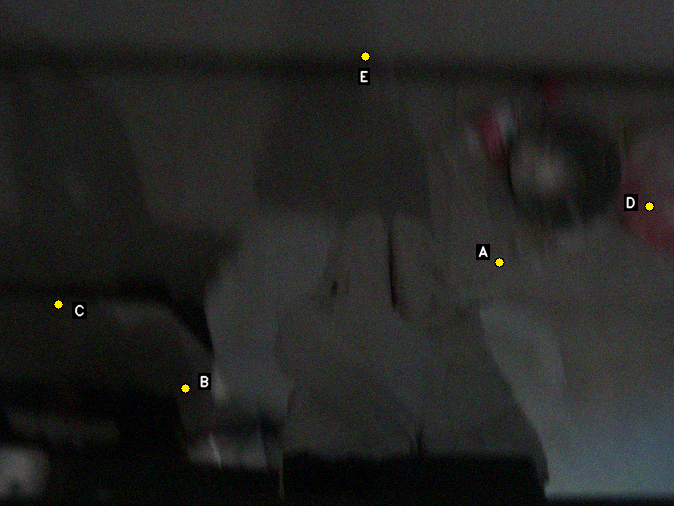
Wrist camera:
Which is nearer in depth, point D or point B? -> That would be point B.
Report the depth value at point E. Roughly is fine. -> 75 cm, roughly.
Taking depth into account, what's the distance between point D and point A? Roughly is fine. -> 23 cm or so.
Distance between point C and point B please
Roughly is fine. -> Around 17 cm.
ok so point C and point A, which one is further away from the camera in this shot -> Point A is farther.
